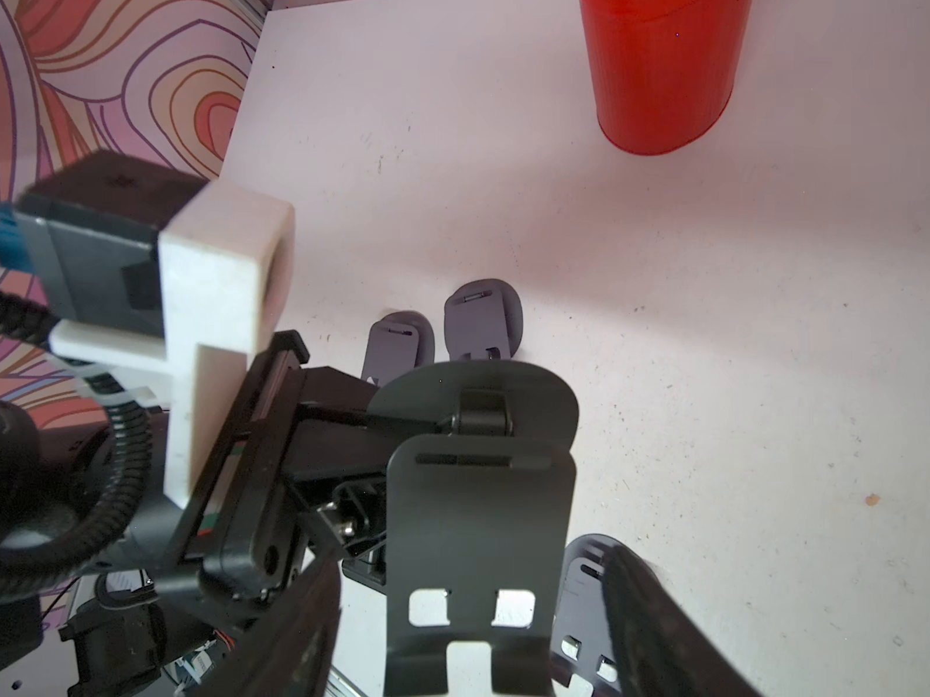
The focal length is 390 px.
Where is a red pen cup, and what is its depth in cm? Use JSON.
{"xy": [665, 42], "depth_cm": 24.4}
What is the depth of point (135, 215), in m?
0.08
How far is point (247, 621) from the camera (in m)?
0.13
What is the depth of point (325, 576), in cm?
8.6
